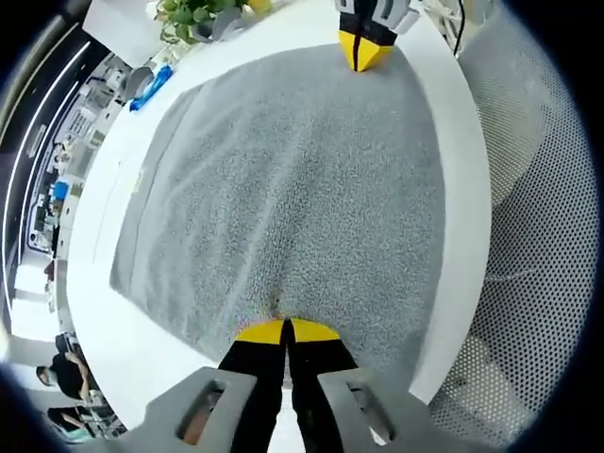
The distance from the camera to the grey towel near column 293, row 188 is 13.7 cm.
Measured from the camera, point column 188, row 296 is 14.7 cm away.
The distance between the camera and point column 234, row 272 comes out to 13.7 cm.
Measured from the camera, point column 263, row 235 is 13.5 cm away.
